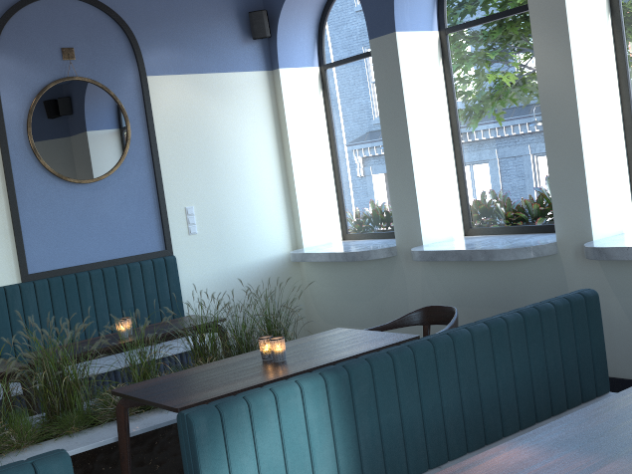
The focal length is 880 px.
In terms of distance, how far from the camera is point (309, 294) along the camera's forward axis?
8302mm

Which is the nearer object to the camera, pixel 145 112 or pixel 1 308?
pixel 1 308

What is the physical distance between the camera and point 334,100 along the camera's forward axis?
8.35 m

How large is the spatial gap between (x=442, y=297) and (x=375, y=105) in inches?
78.6

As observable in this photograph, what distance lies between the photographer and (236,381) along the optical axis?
4143 mm

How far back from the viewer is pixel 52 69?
6.98 meters

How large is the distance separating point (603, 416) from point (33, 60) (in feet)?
17.9

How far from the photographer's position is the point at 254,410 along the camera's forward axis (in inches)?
118

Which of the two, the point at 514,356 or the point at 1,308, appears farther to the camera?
the point at 1,308

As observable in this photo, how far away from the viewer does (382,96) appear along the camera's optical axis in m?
7.07

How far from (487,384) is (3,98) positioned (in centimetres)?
467

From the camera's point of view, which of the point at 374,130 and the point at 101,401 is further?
the point at 374,130

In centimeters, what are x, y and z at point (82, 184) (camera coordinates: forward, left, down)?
(710, 187, -42)

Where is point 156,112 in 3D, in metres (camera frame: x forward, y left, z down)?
(7.51, 1.35, -1.06)

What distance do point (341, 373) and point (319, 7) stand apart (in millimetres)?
5638

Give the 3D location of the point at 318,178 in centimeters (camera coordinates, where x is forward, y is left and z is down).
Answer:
(839, -3, -55)

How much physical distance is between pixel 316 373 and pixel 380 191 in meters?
4.94

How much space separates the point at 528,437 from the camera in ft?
9.10

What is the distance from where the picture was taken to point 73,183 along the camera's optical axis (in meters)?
7.06

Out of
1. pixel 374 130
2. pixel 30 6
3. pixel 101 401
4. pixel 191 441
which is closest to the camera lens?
pixel 191 441

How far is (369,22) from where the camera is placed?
23.2 ft

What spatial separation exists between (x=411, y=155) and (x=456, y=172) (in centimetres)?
51

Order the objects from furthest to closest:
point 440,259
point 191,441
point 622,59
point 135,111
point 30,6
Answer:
1. point 135,111
2. point 30,6
3. point 440,259
4. point 622,59
5. point 191,441
